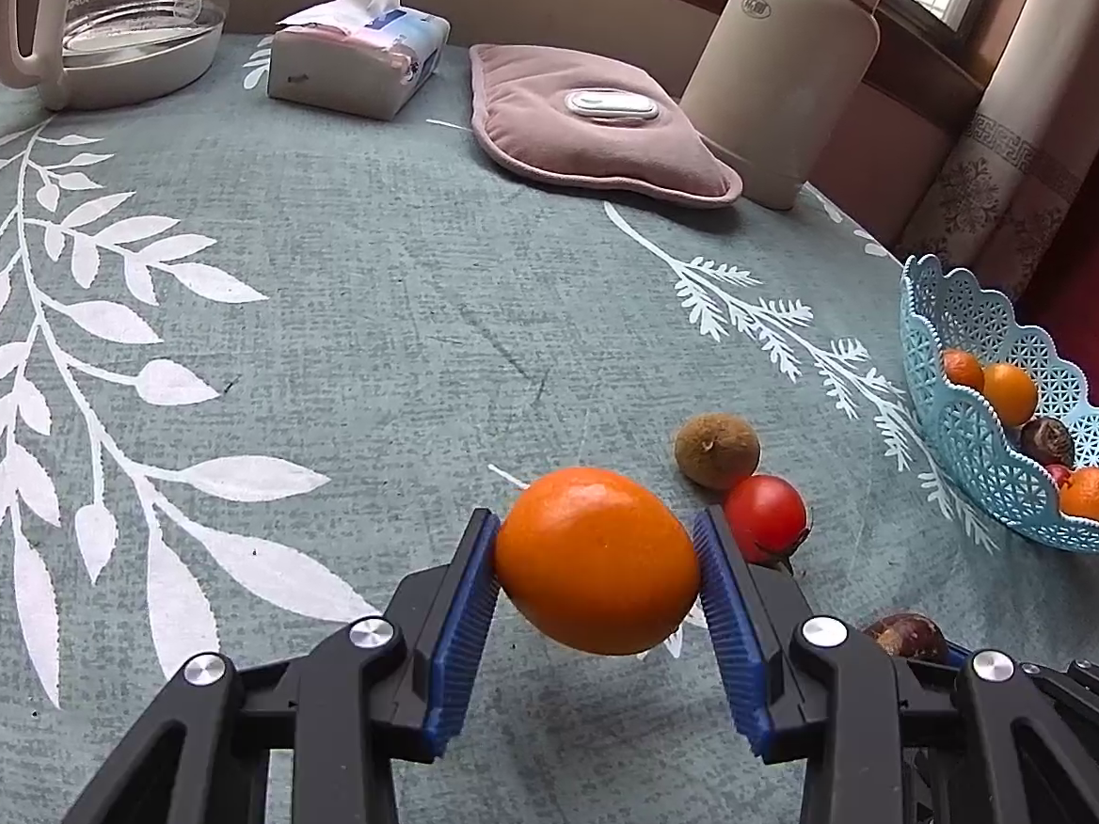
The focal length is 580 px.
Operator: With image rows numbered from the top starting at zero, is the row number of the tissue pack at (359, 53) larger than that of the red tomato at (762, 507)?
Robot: No
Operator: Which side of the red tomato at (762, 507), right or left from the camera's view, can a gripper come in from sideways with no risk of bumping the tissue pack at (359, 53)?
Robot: Right
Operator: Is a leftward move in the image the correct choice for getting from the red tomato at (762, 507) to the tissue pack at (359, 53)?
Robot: Yes
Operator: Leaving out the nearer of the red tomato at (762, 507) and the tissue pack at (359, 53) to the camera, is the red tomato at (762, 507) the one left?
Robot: No
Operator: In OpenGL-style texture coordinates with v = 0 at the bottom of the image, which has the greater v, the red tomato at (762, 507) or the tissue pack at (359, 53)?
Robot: The tissue pack
